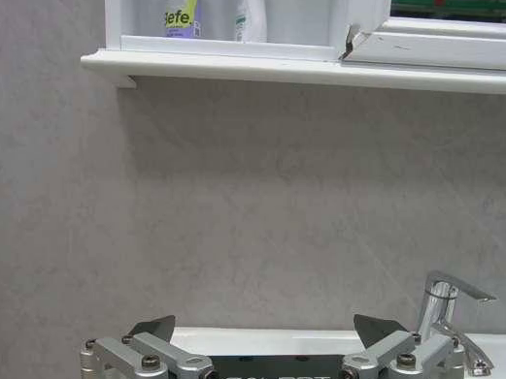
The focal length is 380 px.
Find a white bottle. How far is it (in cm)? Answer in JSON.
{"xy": [251, 18], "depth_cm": 48.0}
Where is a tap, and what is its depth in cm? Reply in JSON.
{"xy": [443, 287], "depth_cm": 51.6}
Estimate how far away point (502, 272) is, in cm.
61.9
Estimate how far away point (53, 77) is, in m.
0.540
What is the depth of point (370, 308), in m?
0.623
